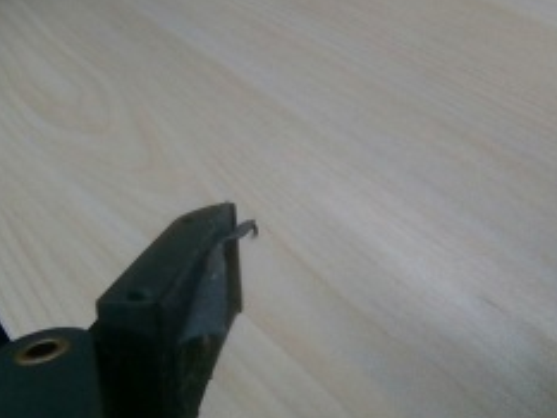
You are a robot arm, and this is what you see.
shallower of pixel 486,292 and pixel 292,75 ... Pixel 486,292
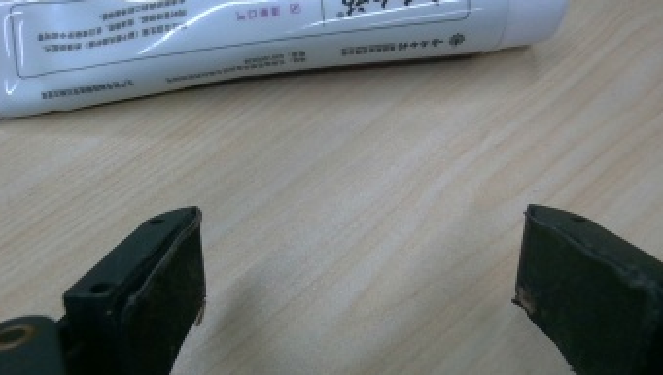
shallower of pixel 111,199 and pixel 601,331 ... Pixel 601,331
